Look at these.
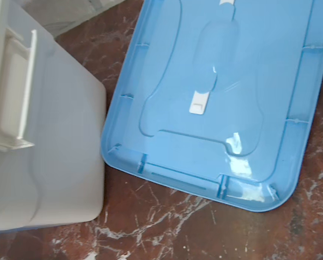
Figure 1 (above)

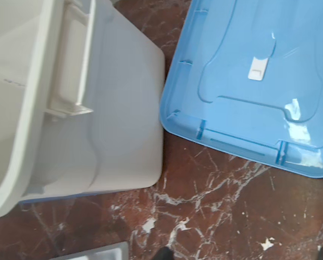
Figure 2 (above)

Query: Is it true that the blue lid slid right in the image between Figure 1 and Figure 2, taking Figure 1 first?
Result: yes
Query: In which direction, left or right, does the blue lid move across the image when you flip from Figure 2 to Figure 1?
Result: left
